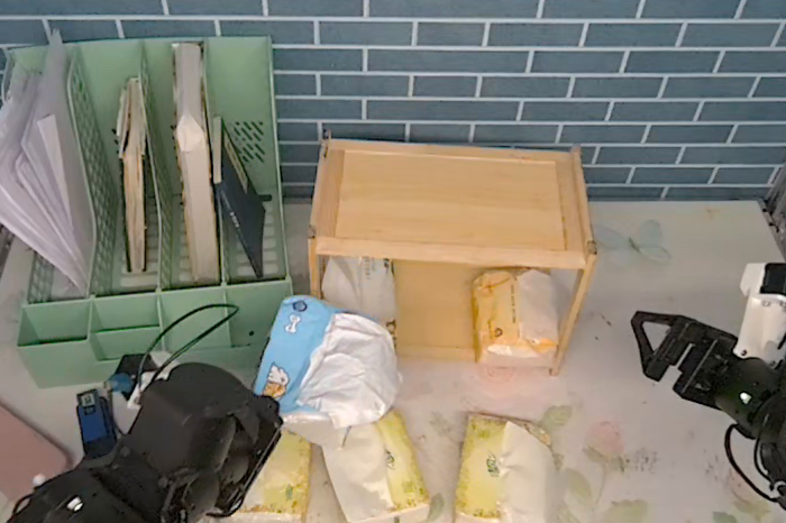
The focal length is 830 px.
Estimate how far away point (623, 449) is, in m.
0.99
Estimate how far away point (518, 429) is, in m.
0.95
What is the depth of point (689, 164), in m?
1.23
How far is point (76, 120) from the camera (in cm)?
100.7
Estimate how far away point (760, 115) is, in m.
1.16
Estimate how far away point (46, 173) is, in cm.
91.2
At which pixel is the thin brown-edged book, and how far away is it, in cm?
(134, 113), 103.1 cm
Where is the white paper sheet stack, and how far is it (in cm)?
(35, 168), 90.3 cm
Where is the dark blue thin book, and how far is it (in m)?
(244, 211), 1.044 m
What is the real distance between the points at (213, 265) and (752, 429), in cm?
68.1
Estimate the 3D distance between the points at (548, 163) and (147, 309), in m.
0.52
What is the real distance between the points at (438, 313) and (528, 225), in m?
0.18
